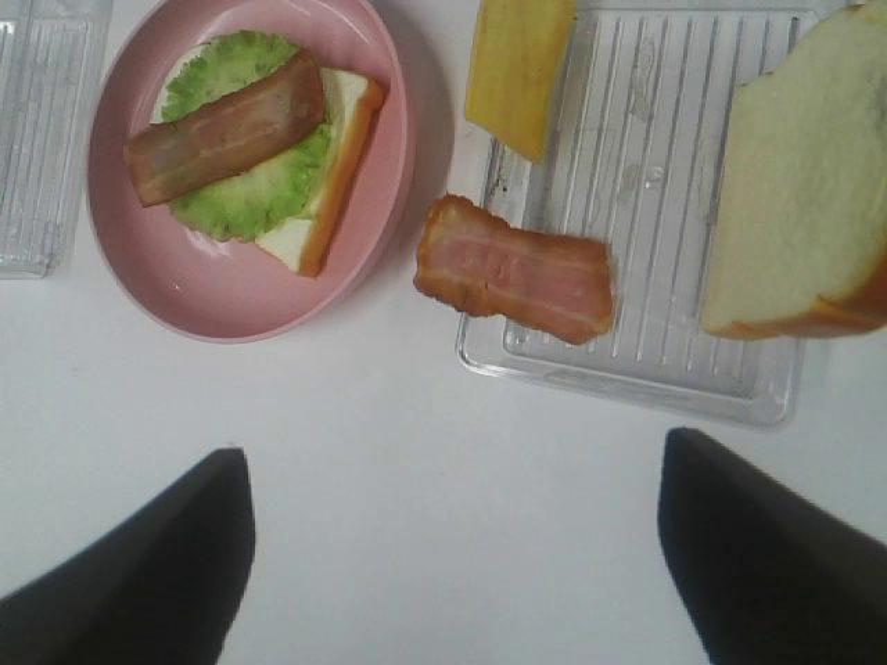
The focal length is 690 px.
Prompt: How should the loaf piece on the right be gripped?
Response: Gently, without squashing it.

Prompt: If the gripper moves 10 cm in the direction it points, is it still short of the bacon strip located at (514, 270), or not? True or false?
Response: true

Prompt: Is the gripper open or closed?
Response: The gripper is open.

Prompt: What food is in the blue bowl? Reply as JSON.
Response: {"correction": "the bowl is pink, not blue", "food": ["bread", "lettuce", "bacon"]}

